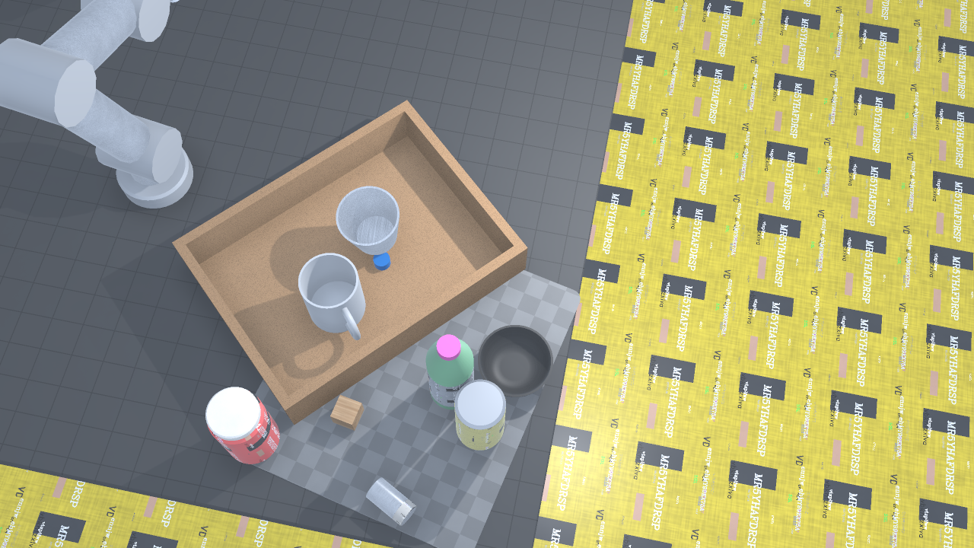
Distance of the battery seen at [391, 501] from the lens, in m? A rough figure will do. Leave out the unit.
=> 1.4
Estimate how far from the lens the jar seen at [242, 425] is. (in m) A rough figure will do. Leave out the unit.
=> 1.3
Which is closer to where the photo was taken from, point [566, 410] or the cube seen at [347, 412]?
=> cube seen at [347, 412]
